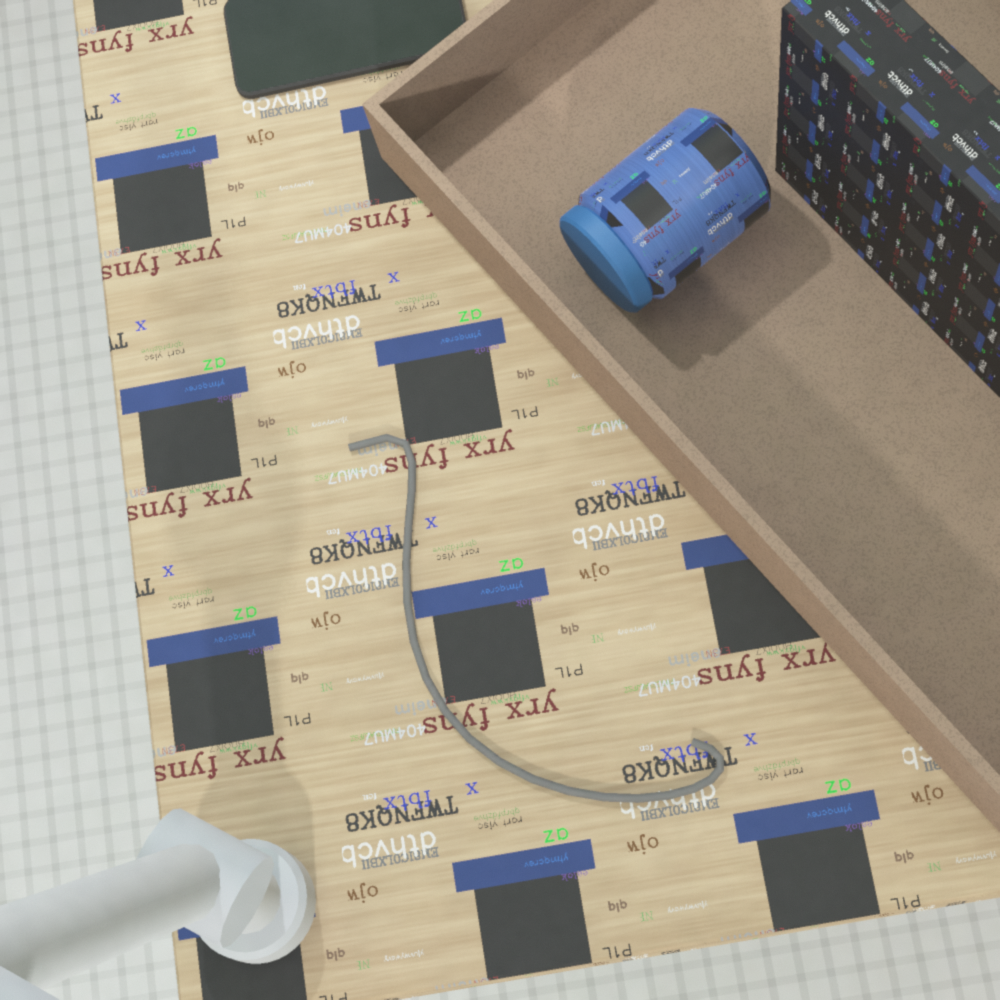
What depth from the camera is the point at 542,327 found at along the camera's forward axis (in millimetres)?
1297

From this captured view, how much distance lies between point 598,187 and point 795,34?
0.557 feet

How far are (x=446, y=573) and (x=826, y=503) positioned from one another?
237 millimetres

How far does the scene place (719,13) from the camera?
135.9 centimetres

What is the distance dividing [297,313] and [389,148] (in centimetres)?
12.2

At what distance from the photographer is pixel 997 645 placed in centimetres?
121.8

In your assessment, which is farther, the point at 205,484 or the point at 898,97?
the point at 205,484

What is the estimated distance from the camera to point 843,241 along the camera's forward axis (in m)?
1.303

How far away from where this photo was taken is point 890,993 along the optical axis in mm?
2070

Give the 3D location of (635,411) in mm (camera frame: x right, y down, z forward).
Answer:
(81, -53, 1233)

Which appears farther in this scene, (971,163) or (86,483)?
(86,483)

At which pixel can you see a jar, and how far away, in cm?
(666, 209), 123.6 cm

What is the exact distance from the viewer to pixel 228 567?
128.8cm

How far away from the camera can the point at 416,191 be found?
133.8 cm

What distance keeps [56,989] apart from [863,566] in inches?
48.99

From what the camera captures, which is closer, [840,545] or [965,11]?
[840,545]

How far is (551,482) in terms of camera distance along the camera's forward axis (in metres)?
1.281

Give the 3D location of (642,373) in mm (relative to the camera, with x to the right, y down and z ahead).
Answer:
(90, -79, 1292)
